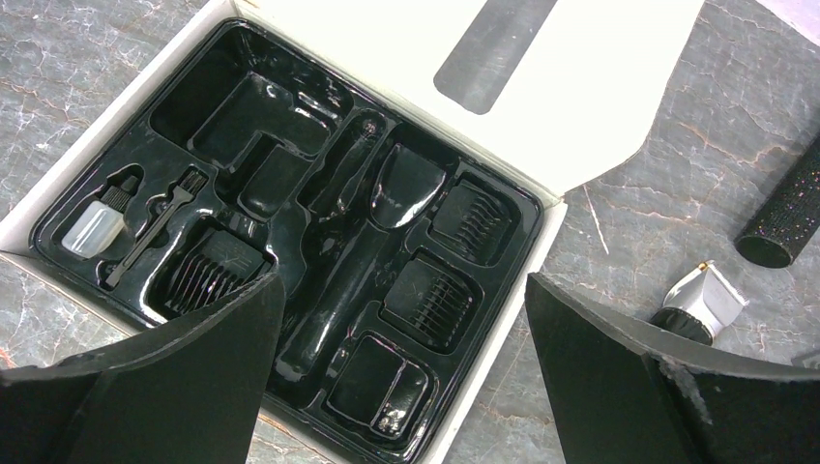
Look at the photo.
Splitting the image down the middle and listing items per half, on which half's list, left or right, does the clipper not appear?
left
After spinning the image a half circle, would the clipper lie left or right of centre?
left
